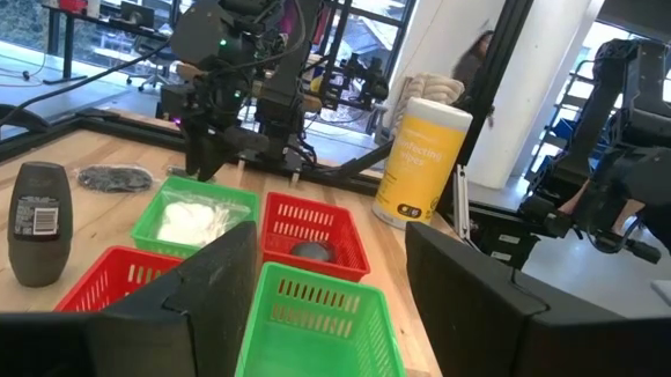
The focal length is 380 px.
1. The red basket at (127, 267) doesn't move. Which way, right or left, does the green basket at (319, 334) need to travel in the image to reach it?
Left.
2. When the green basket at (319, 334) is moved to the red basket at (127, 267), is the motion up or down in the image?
Up.
